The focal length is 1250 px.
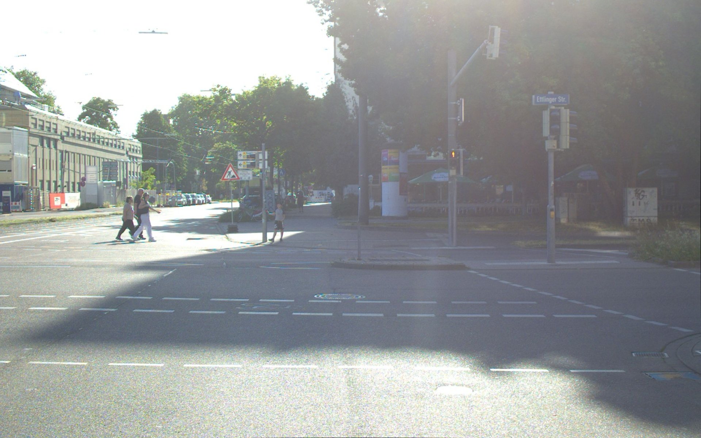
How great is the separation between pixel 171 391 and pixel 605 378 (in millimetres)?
3907

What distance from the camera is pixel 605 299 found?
61.3 ft

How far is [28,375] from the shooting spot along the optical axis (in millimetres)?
10685

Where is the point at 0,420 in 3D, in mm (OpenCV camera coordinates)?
(-2377, 1399, 8560)

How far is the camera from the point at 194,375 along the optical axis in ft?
35.8

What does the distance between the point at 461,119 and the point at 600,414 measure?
3163 centimetres

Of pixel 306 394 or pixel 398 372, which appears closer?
pixel 306 394

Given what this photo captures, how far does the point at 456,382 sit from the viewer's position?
10649 millimetres

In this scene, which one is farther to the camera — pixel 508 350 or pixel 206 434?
pixel 508 350

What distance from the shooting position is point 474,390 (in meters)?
10.4

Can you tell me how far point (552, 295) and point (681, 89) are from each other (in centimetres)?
2464

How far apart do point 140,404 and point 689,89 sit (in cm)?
3552

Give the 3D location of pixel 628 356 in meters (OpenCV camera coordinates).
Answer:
(2.84, 1.43, 12.68)

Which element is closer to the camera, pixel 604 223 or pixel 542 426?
pixel 542 426

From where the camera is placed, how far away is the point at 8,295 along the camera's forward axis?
18.5m

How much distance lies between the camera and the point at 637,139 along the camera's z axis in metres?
46.6

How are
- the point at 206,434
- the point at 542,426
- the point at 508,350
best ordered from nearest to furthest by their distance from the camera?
the point at 206,434
the point at 542,426
the point at 508,350

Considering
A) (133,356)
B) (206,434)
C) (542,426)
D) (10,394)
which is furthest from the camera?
(133,356)

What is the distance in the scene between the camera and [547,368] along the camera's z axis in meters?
11.8

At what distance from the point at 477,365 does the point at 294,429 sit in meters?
3.79

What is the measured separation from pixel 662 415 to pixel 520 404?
3.55 feet

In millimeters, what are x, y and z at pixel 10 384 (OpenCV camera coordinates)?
(-2742, 1374, 10156)

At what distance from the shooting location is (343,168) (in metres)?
72.8
